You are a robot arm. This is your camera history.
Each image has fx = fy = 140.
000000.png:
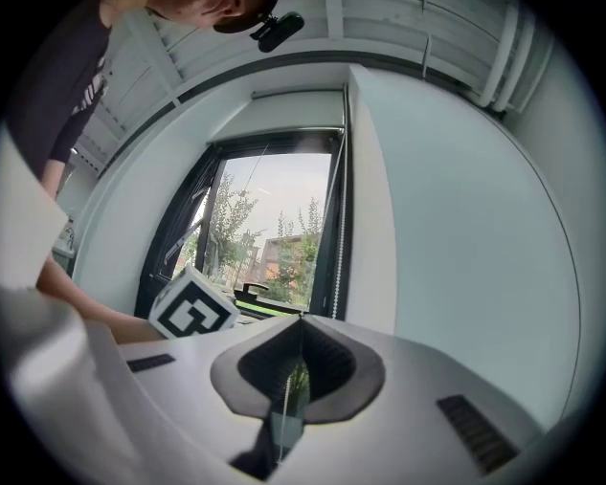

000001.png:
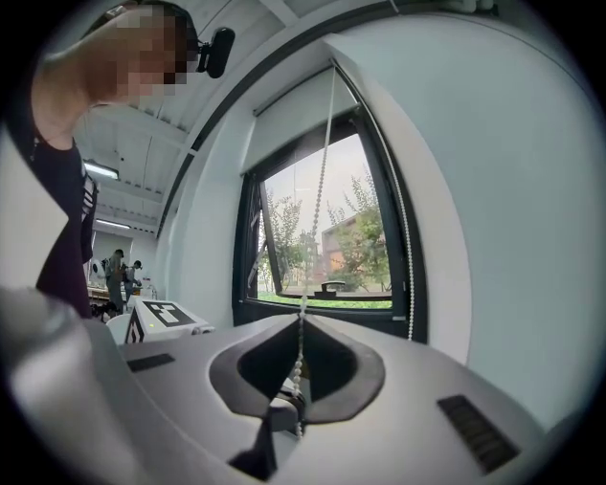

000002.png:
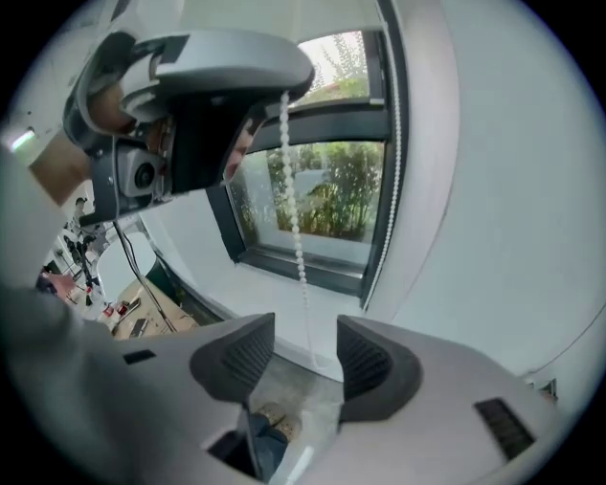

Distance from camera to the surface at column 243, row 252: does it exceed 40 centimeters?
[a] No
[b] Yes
b

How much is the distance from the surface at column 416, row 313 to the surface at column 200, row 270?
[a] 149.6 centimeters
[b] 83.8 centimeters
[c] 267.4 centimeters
b

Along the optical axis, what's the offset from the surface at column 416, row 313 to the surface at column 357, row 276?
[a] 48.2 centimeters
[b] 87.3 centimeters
a

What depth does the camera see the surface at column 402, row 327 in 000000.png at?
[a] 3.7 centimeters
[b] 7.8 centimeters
b

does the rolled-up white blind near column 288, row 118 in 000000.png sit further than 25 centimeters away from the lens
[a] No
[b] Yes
b

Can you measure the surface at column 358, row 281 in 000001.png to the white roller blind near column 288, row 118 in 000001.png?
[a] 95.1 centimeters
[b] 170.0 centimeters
a

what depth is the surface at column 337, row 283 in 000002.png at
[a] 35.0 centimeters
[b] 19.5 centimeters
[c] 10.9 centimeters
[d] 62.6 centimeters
d

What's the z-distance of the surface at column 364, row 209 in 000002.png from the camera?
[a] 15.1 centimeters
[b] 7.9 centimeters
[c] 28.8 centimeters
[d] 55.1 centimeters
d

